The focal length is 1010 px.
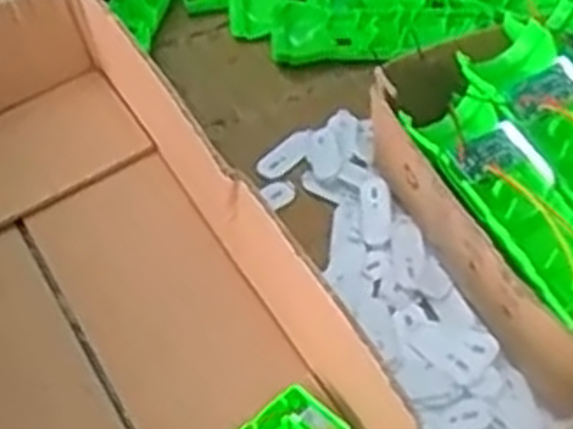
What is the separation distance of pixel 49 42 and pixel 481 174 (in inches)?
12.56

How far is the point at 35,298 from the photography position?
2.192ft

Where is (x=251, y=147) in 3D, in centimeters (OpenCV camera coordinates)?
(-2.3, -4.4, 68.4)

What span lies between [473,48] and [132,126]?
8.84 inches

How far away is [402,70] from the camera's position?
60.3cm

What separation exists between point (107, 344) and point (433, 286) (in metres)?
0.328

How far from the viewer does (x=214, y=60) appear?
0.750m

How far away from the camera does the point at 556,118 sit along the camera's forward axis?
546mm

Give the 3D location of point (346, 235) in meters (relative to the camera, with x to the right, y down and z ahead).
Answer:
(0.037, 0.013, 0.620)

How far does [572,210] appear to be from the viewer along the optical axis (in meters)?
0.527

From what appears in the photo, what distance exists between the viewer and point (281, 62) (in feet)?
2.415

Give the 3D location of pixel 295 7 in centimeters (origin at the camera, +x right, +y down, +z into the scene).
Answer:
(0.6, -14.8, 73.9)

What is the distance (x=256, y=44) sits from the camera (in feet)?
2.487

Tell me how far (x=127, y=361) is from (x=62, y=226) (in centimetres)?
12.3

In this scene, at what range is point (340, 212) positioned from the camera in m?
0.631

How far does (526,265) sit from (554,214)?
3.6 cm

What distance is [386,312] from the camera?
580 mm

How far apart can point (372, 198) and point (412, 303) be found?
0.079 metres
